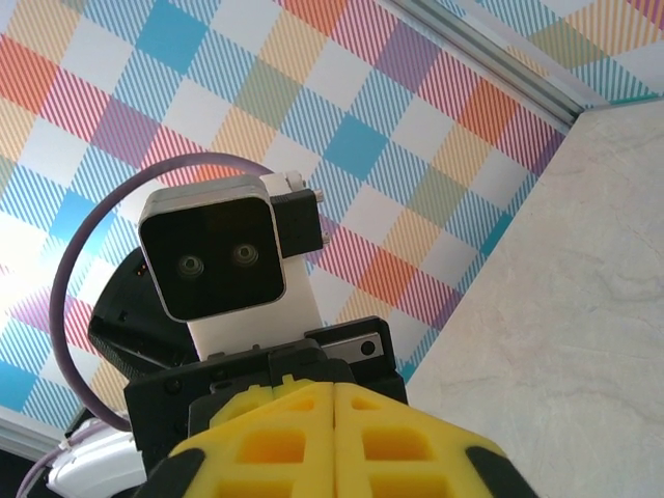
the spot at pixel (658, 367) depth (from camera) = 37.5cm.
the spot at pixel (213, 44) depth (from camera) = 66.2cm.
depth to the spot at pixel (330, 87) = 69.3cm.
